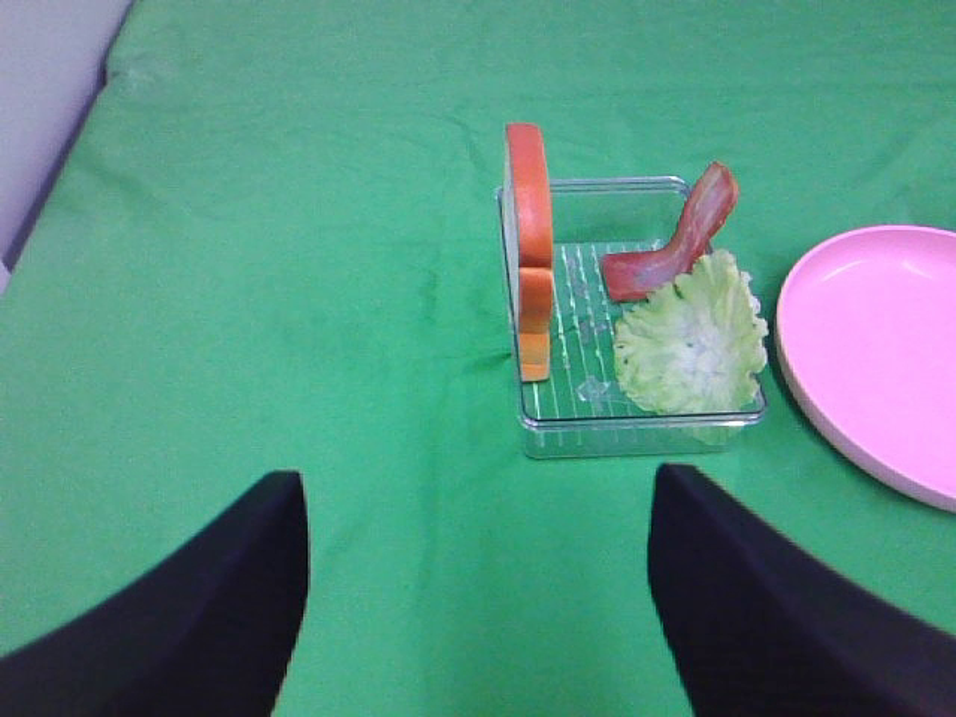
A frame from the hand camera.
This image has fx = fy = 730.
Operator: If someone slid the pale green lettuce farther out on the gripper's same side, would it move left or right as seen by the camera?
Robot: right
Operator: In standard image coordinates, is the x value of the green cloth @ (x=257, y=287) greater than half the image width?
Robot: no
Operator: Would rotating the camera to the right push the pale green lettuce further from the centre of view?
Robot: no
